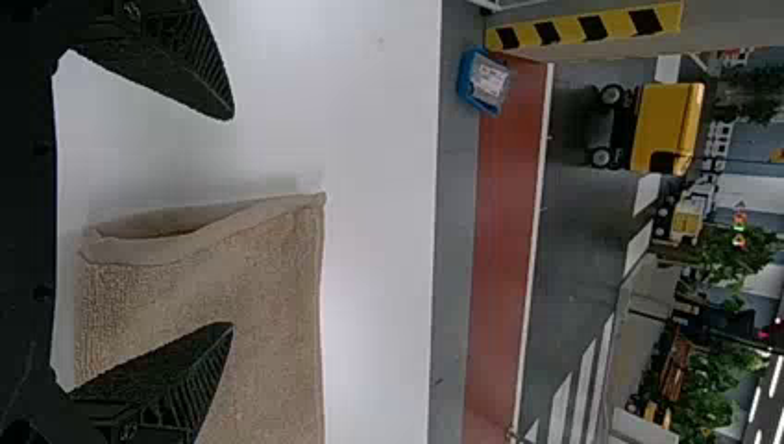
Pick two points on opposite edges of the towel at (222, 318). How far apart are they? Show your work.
Real size ≈ 16.1 cm
Edge pixels: (74, 318), (318, 318)
Size in the image = 318 - 74 = 244 px
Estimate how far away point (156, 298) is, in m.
0.234
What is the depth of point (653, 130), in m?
3.219
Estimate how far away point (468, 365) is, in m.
2.452
